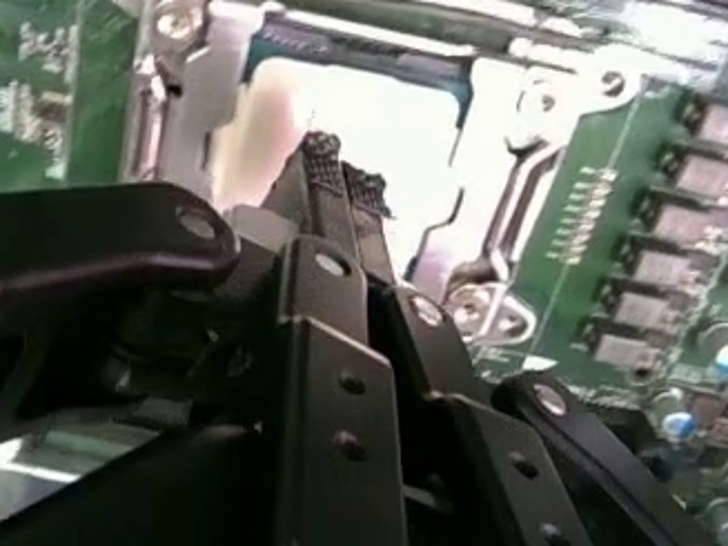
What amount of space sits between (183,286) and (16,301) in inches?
0.94

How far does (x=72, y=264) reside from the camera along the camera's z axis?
0.090 meters

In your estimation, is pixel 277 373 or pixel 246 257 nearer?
pixel 277 373

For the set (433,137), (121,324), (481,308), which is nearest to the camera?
(121,324)

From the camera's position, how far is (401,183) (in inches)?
6.82

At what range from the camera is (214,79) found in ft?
0.531

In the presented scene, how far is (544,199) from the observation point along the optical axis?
0.183 m

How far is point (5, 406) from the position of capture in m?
0.091

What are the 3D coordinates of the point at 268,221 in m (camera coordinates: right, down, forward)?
(-0.015, -0.008, 0.134)

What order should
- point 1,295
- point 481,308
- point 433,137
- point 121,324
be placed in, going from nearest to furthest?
point 1,295 → point 121,324 → point 433,137 → point 481,308

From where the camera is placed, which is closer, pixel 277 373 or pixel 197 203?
pixel 277 373

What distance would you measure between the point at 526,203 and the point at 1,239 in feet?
0.377

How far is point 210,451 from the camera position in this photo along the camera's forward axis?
84 mm

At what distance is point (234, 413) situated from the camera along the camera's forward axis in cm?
10.1

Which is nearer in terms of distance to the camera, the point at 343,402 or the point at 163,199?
the point at 343,402

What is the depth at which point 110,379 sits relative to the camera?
0.104 m

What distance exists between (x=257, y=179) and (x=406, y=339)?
6.6cm

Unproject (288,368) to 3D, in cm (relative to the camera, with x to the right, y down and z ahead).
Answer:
(-0.8, 1.0, 9.1)

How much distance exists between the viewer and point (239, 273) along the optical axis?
0.376 feet

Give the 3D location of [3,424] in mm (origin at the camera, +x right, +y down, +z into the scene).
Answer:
(-39, 16, 91)

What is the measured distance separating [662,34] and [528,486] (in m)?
0.106

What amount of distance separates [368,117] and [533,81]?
31mm

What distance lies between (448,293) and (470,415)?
0.089 m
